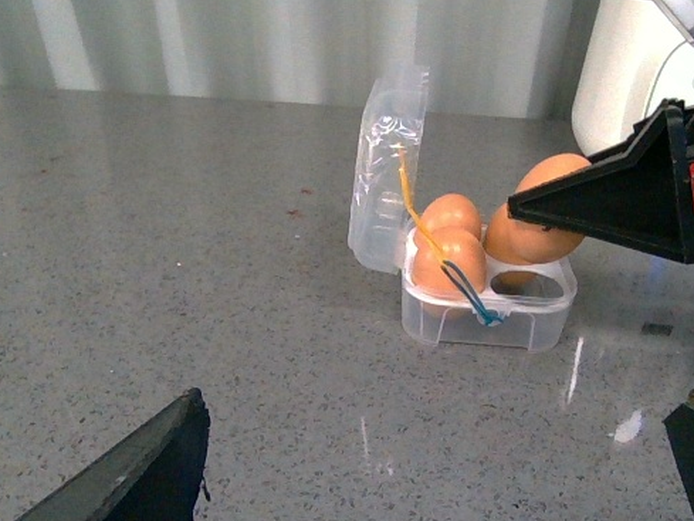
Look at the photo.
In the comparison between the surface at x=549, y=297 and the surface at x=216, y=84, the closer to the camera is the surface at x=549, y=297.
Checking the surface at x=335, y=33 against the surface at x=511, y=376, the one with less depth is the surface at x=511, y=376.
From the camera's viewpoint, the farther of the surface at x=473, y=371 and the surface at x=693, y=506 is the surface at x=473, y=371.
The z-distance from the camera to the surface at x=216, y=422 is 27 cm.
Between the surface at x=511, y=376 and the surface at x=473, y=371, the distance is 2 cm.
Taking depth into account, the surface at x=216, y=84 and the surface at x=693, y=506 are 79 cm apart.
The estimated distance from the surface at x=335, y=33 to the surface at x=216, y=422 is 59 cm.
